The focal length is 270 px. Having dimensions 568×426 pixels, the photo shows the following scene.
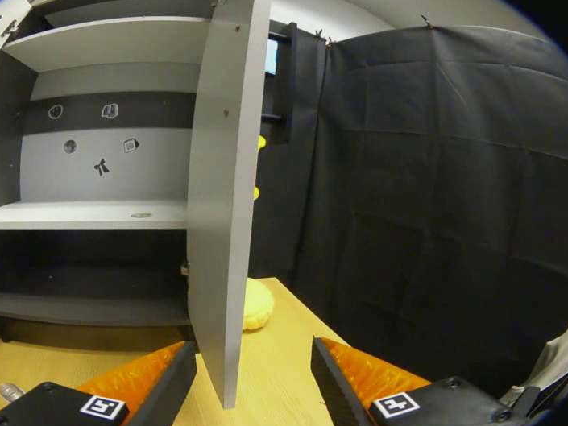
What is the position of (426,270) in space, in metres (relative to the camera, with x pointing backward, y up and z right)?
(-0.771, -0.213, 0.499)

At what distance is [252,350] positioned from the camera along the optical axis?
1.656 feet

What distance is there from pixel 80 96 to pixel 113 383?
70.9cm

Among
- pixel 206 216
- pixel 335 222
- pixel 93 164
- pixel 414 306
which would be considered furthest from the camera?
pixel 335 222

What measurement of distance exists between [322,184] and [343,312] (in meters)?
0.645

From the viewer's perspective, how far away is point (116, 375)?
0.078 metres

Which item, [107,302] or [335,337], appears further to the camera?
[335,337]

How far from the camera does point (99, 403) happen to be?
48 mm

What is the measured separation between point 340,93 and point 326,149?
1.045 feet

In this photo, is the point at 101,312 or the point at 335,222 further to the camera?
the point at 335,222

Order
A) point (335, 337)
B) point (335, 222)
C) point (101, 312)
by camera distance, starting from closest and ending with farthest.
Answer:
point (101, 312) → point (335, 337) → point (335, 222)

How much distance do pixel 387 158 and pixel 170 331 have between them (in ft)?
3.098

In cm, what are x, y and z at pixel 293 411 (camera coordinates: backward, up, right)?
(-33.9, -40.7, 3.5)

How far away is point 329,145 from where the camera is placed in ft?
3.613

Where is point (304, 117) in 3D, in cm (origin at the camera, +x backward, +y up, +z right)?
(-111.3, 49.6, 10.3)

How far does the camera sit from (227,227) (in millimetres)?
179

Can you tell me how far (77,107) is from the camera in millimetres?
438

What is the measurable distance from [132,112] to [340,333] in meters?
1.203

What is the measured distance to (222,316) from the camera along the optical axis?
19.3 centimetres

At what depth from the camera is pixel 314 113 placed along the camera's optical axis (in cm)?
114.1

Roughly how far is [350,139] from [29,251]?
122.7 centimetres

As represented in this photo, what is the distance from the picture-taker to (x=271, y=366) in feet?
1.503

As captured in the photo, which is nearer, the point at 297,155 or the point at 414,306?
the point at 414,306
